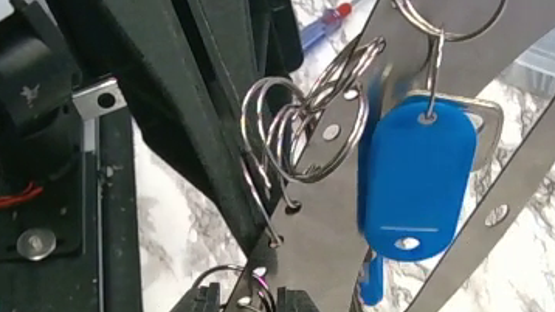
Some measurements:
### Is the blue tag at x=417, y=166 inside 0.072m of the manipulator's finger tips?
Yes.

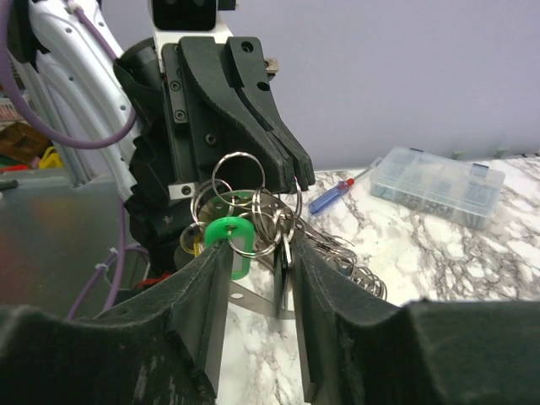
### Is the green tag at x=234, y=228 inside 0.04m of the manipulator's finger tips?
Yes.

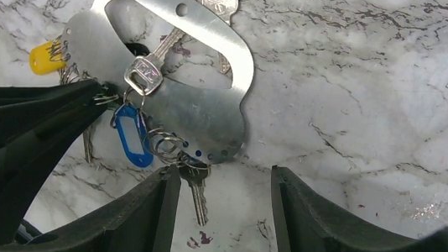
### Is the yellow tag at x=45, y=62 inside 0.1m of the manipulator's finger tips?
No.

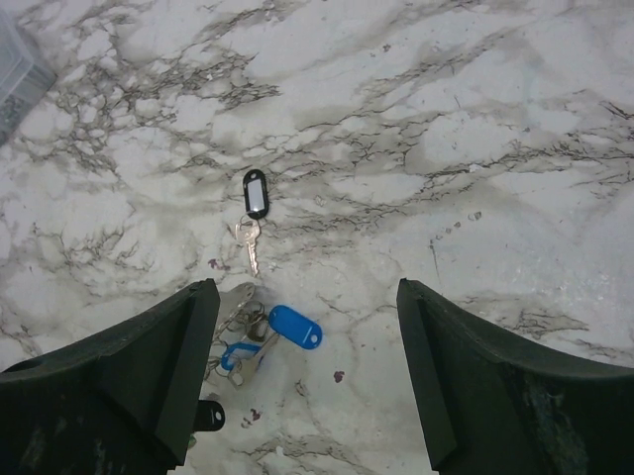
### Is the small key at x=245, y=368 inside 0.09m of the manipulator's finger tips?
No.

